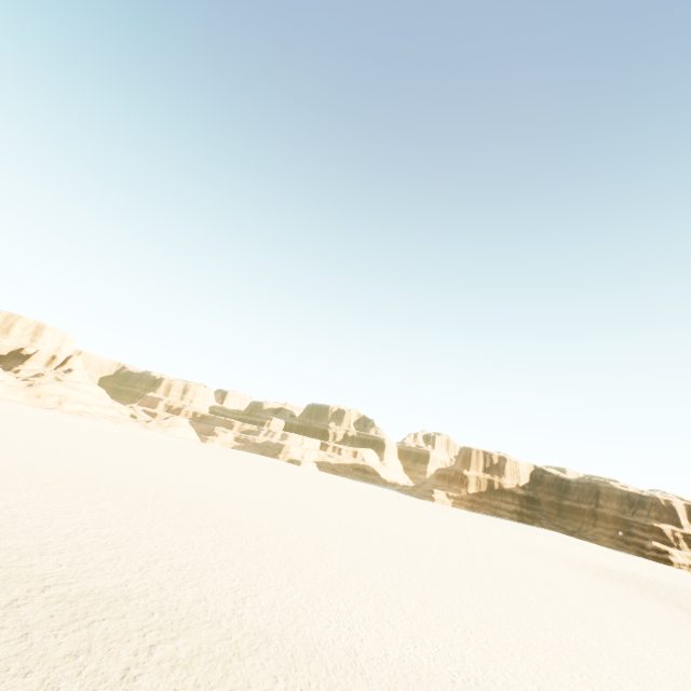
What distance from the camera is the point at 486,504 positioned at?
79.9 metres

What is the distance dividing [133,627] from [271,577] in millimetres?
6008

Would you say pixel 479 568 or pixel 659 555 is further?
pixel 659 555

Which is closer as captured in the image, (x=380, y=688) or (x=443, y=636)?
(x=380, y=688)

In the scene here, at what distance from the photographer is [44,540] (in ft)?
38.2

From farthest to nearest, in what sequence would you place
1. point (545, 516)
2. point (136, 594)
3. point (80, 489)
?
point (545, 516)
point (80, 489)
point (136, 594)

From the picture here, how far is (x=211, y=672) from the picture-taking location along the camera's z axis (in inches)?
290

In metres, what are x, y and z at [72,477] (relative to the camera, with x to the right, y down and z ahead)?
(-16.68, 8.09, 21.14)

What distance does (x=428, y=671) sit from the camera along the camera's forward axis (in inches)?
373

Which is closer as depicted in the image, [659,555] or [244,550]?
[244,550]

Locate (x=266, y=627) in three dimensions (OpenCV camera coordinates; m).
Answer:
(-2.21, 7.87, 9.62)

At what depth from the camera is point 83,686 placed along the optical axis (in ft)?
20.4

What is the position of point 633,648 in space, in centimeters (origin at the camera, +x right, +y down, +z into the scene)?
(1282, 1350, 1540)

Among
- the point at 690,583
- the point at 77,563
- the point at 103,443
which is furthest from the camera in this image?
the point at 690,583

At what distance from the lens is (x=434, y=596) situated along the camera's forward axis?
51.7 ft

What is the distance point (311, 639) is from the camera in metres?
9.59

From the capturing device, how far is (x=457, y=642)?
38.1ft

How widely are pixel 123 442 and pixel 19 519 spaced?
41.0 m

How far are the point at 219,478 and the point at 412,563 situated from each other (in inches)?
902

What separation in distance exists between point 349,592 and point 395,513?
32.9 metres

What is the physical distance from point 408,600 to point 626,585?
31593mm

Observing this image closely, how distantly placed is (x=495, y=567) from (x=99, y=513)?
25891mm

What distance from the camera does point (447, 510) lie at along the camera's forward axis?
228ft
